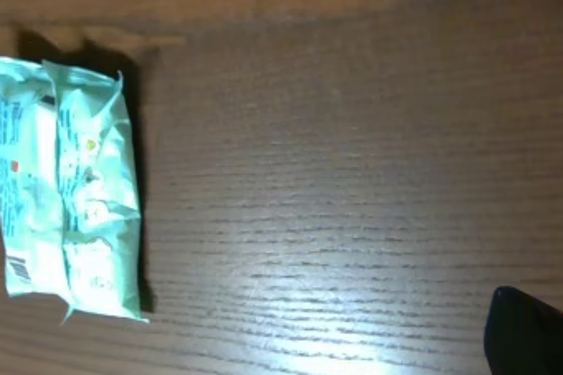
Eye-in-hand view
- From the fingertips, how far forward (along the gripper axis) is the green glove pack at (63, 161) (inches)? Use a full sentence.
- The green glove pack at (63, 161) lies ahead of the gripper tips, along the gripper axis, by 5.9 in.
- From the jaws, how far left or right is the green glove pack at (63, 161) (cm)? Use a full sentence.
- Lining my fingers up with the green glove pack at (63, 161) takes a sideways move of 6.9 cm to the left.
